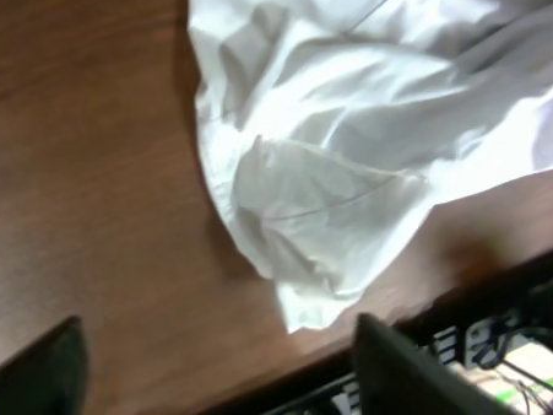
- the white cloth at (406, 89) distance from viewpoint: 25.8 centimeters
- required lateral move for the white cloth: Right
